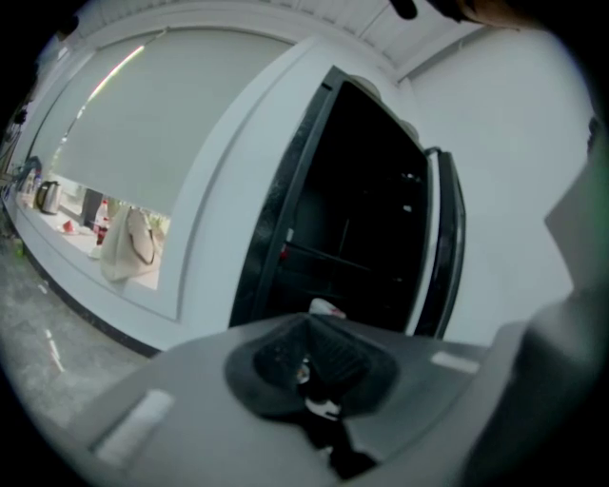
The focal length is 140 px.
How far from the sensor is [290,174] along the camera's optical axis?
0.493ft

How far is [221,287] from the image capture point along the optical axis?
45.9 cm

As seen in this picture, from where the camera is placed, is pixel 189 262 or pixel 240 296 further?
pixel 189 262

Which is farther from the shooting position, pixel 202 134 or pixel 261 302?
pixel 202 134

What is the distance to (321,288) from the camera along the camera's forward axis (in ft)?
1.67

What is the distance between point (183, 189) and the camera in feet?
1.28

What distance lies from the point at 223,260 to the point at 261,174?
1.123ft

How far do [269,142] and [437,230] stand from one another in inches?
25.20

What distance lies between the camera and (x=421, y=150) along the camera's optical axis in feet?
0.94

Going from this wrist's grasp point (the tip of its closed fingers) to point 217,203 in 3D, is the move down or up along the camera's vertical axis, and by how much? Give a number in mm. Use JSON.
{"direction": "up", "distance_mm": 193}

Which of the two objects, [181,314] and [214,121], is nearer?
[181,314]

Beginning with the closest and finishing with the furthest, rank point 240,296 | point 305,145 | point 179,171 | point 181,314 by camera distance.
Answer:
point 240,296 → point 305,145 → point 181,314 → point 179,171

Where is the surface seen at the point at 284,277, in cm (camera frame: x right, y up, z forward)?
(-7.0, -11.3, 45.4)

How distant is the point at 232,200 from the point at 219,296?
0.35m

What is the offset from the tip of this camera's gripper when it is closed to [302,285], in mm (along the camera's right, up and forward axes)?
(-23, -95, 369)

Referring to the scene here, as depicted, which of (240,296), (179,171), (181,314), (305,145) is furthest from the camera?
(179,171)

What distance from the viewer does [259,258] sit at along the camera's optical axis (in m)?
0.14

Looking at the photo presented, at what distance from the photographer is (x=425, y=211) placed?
292mm

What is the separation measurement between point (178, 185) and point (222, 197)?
0.28 m

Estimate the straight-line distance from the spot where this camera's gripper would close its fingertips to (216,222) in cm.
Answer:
48.5

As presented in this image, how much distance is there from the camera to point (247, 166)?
479 millimetres

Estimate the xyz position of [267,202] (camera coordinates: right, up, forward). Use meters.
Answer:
(-0.040, 0.042, 0.144)

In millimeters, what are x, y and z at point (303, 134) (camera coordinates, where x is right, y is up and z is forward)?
(-4, 136, 155)

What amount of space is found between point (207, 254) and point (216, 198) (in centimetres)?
20.0

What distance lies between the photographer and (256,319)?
137 mm

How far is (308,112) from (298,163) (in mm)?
89
